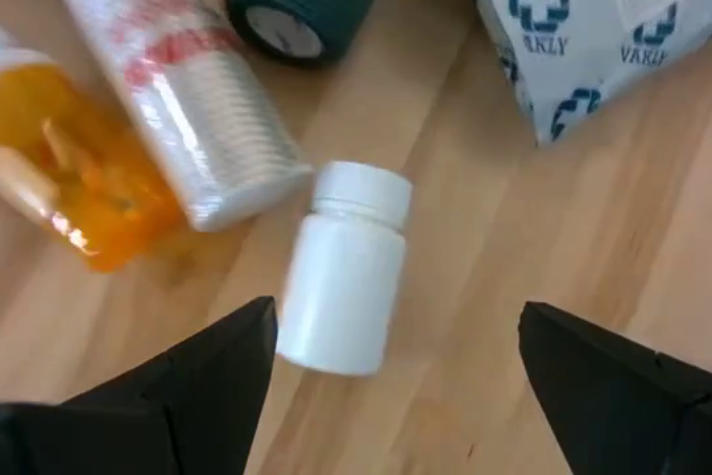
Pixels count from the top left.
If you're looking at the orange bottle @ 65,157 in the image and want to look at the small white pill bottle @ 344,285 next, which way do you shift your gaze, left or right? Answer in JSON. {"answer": "right"}
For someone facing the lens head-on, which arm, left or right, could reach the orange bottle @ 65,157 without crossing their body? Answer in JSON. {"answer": "right"}
